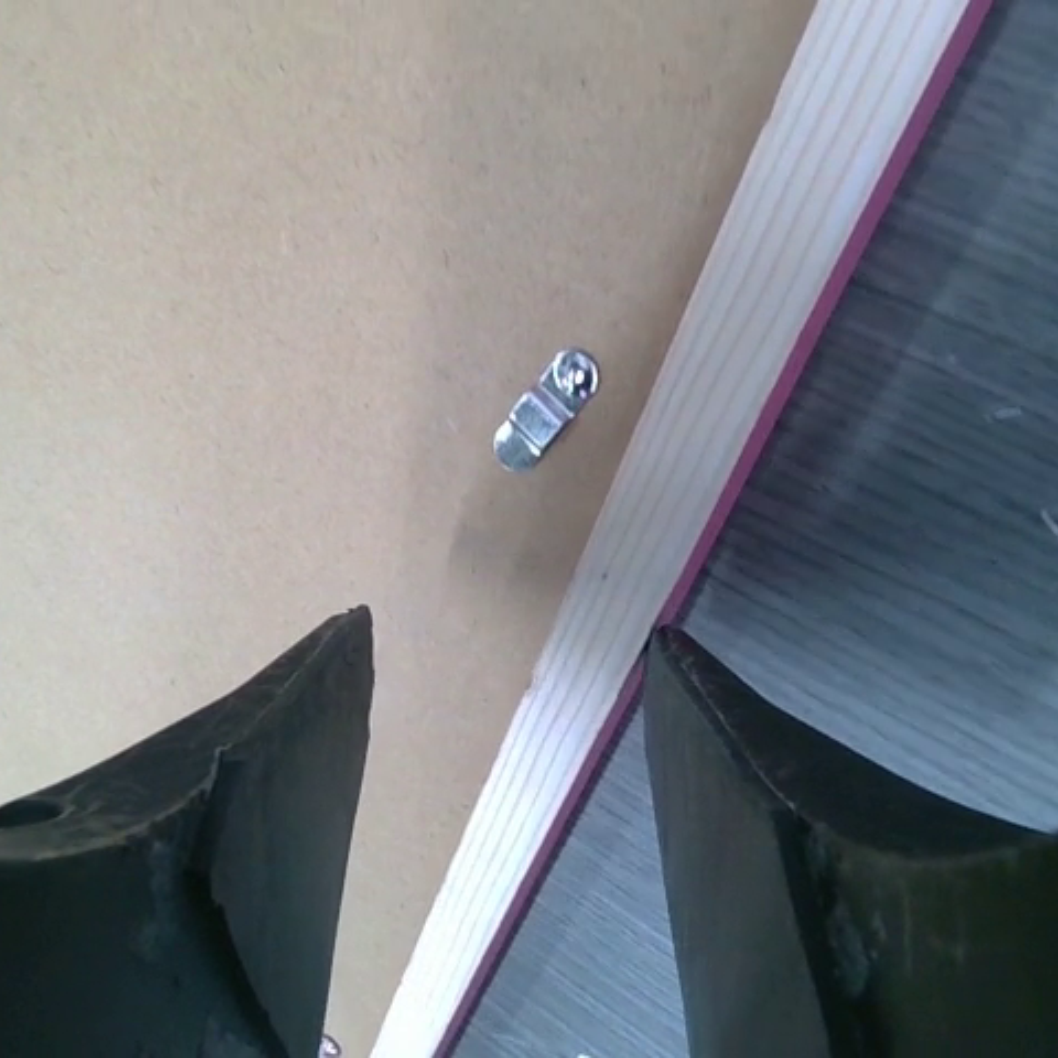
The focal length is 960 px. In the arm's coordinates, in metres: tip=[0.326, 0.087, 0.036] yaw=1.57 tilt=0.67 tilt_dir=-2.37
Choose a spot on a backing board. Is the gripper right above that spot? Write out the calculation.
Backing board: pixel (87, 287)
Where the gripper would land: (562, 585)
Offset right in the image ~ -0.113 m
Offset up in the image ~ 0.041 m
Image right, in the arm's axes = (cos(yaw), sin(yaw)) = (cos(1.57), sin(1.57)) = (0.001, 1.000)
Image up, in the arm's axes = (-sin(yaw), cos(yaw)) = (-1.000, 0.001)
Move = offset right * image right + offset up * image up = -0.113 * (0.001, 1.000) + 0.041 * (-1.000, 0.001) = (-0.041, -0.113) m
Target = tip + move = (0.326, 0.087) + (-0.041, -0.113) = (0.285, -0.026) m
Distance to move = sqrt((-0.041)**2 + (-0.113)**2) = 0.120 m
Lined up (within 0.02 m)? 0.120 >= 0.02, so no
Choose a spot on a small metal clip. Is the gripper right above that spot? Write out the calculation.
Small metal clip: pixel (545, 411)
Where the gripper would land: (562, 585)
Offset right in the image ~ -0.004 m
Offset up in the image ~ 0.030 m
Image right, in the arm's axes = (cos(yaw), sin(yaw)) = (cos(1.57), sin(1.57)) = (0.001, 1.000)
Image up, in the arm's axes = (-sin(yaw), cos(yaw)) = (-1.000, 0.001)
Move = offset right * image right + offset up * image up = -0.004 * (0.001, 1.000) + 0.030 * (-1.000, 0.001) = (-0.030, -0.004) m
Target = tip + move = (0.326, 0.087) + (-0.030, -0.004) = (0.296, 0.083) m
Distance to move = sqrt((-0.030)**2 + (-0.004)**2) = 0.030 m
Lined up (within 0.02 m)? 0.030 >= 0.02, so no
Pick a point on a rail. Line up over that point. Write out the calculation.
Rail: pixel (781, 287)
Where the gripper would land: (562, 585)
Offset right in the image ~ 0.032 m
Offset up in the image ~ 0.054 m
Image right, in the arm's axes = (cos(yaw), sin(yaw)) = (cos(1.57), sin(1.57)) = (0.001, 1.000)
Image up, in the arm's axes = (-sin(yaw), cos(yaw)) = (-1.000, 0.001)
Move = offset right * image right + offset up * image up = 0.032 * (0.001, 1.000) + 0.054 * (-1.000, 0.001) = (-0.054, 0.032) m
Target = tip + move = (0.326, 0.087) + (-0.054, 0.032) = (0.272, 0.119) m
Distance to move = sqrt((-0.054)**2 + 0.032**2) = 0.063 m
Lined up before the move (within 0.02 m)? 0.063 >= 0.02, so no
